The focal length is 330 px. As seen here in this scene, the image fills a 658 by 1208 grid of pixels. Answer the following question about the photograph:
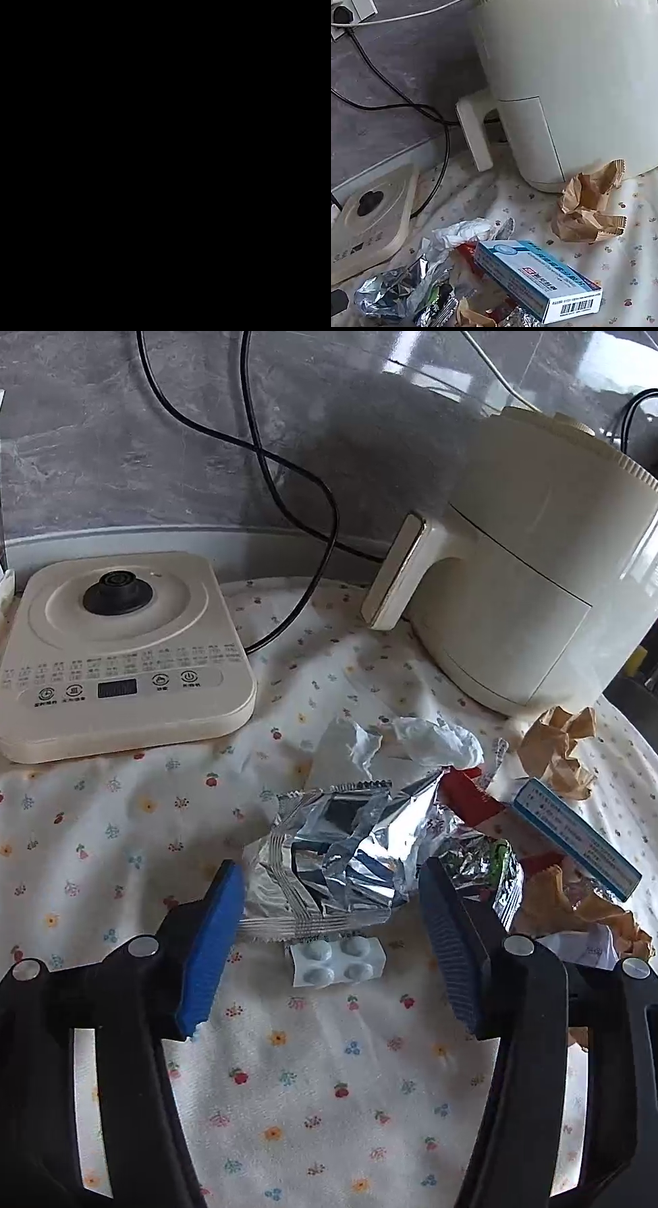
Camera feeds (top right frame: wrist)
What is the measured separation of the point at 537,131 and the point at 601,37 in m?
0.119

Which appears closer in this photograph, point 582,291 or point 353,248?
point 582,291

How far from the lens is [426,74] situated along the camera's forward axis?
557mm

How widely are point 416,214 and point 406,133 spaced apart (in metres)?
0.176

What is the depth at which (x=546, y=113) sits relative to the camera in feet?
1.110

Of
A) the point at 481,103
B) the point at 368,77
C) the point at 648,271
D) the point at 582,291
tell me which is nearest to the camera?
the point at 582,291

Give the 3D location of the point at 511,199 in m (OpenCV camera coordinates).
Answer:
(0.021, 0.046, 0.425)

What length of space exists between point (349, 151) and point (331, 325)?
328 millimetres

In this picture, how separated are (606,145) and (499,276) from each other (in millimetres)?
181

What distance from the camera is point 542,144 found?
14.16 inches

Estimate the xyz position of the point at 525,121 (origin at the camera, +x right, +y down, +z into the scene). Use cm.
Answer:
(3.1, -4.5, 35.3)

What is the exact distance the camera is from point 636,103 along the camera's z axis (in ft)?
1.066

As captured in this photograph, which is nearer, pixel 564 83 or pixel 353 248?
pixel 564 83

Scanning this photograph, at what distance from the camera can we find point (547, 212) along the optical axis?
0.383 meters

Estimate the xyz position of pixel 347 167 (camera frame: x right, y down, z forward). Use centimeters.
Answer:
(-29.6, -0.7, 62.2)

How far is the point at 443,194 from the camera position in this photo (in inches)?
20.11

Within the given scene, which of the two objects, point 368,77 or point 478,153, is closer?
point 478,153

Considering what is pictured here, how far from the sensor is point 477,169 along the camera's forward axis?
1.579 feet

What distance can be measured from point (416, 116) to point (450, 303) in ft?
1.282

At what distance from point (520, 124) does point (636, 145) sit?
0.427 feet

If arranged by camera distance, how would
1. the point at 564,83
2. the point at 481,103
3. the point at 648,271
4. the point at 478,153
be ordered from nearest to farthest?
the point at 648,271 < the point at 564,83 < the point at 481,103 < the point at 478,153

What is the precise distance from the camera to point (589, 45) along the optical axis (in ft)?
0.972

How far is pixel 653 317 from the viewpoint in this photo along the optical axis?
0.733ft
